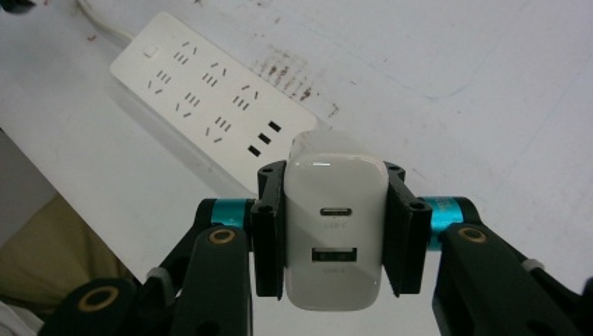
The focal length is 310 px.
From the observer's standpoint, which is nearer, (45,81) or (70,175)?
(70,175)

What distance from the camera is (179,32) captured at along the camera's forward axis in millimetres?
308

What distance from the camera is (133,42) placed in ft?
1.03

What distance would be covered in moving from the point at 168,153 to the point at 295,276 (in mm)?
255

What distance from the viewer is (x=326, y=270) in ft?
0.31

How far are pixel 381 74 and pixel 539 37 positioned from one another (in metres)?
0.15

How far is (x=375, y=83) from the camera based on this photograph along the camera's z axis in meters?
0.29

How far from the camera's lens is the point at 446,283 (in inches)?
2.77

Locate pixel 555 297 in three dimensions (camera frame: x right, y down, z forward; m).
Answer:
(0.052, 0.026, 0.061)

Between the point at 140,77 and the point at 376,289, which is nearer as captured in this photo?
the point at 376,289

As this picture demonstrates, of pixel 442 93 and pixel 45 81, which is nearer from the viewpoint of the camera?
pixel 442 93

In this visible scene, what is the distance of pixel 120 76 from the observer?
1.003ft

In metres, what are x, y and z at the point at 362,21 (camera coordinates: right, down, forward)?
(0.069, -0.151, 0.313)

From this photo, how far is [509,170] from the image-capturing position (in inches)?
10.10

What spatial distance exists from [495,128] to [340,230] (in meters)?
0.25

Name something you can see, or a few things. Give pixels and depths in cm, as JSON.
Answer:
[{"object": "white two-port charger block", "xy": [336, 227], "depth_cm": 9.0}]

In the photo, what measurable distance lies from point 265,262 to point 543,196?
26.9 cm

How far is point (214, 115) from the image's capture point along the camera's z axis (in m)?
0.28
